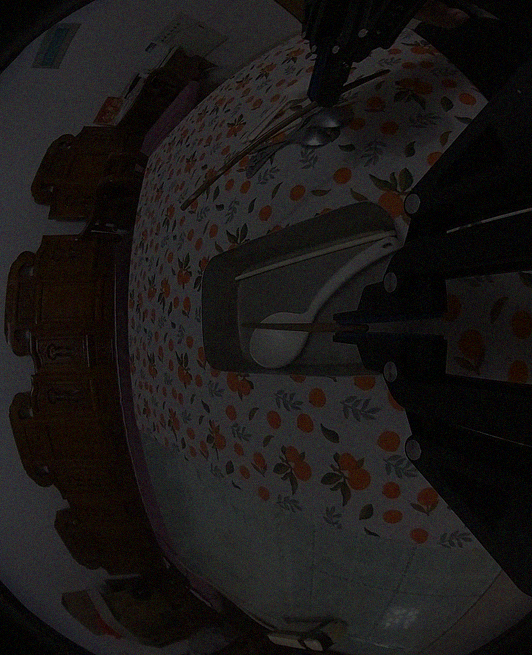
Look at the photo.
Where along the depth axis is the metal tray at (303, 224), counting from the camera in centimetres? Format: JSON {"result_cm": 19.8}
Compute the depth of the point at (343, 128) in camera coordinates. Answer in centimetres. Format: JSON {"result_cm": 21.4}
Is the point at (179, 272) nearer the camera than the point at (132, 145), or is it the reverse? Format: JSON {"result": "point at (179, 272)"}
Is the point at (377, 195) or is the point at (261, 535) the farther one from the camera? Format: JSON {"result": "point at (261, 535)"}
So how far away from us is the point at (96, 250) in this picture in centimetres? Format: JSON {"result_cm": 99.8}
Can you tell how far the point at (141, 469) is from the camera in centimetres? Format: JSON {"result_cm": 91.2}
